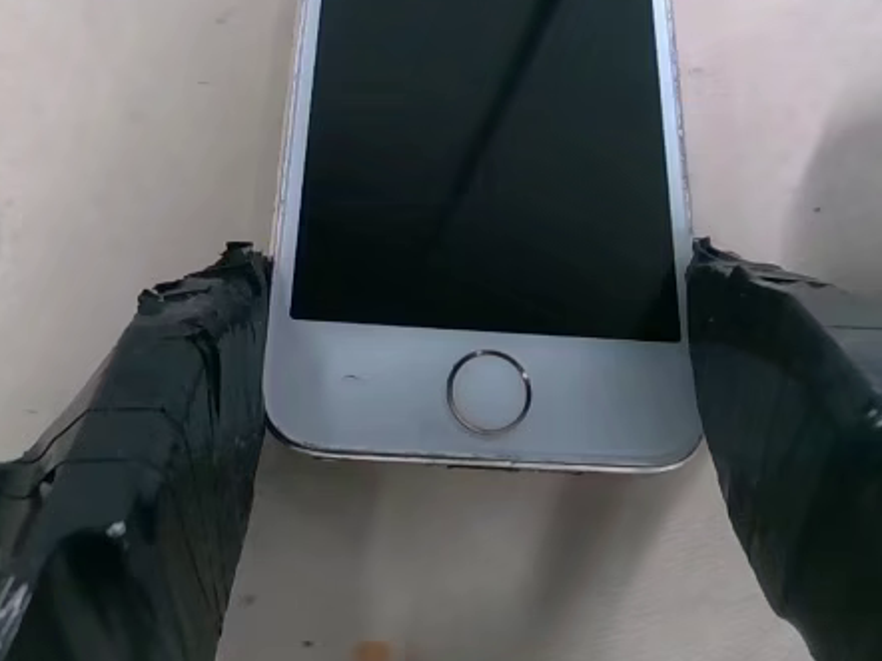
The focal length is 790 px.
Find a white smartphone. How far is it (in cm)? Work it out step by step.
Position in the image: (527, 190)
Opposite edges: (292, 98), (677, 116)
Size in pixels = sqrt((677 - 292)^2 + (116 - 98)^2) = 385 px
Physical size: about 5.5 cm
Distance from the camera = focal length * physical size / size in pixels = 790 * 5.5 / 385 = 11.3 cm
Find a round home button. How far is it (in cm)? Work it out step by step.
Position in the image: (487, 390)
Opposite edges: (447, 393), (531, 393)
Size in pixels = 531 - 447 = 84 px
Physical size: about 1.0 cm
Distance from the camera = focal length * physical size / size in pixels = 790 * 1.0 / 84 = 9.4 cm
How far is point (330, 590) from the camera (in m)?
0.091
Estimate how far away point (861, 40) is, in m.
0.121
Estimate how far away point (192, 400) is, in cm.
6.6
